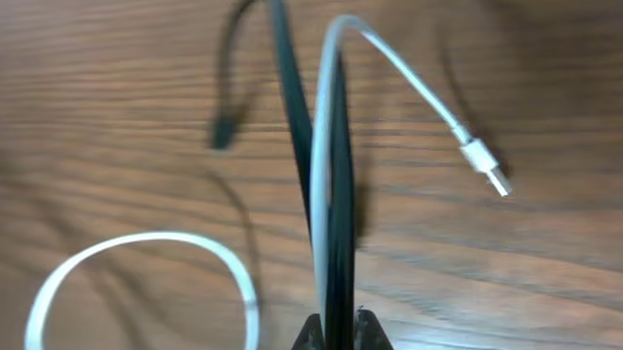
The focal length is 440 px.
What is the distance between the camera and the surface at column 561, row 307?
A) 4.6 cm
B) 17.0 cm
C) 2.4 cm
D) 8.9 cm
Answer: B)
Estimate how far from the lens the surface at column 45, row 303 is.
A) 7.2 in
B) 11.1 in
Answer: B)
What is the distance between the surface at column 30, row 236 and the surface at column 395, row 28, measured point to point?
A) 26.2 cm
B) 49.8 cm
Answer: A)
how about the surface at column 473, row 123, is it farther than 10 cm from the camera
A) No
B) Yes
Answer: B)
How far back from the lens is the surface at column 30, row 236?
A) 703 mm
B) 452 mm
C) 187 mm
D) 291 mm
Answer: D)
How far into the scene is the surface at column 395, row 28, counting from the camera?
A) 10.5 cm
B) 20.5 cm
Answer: B)
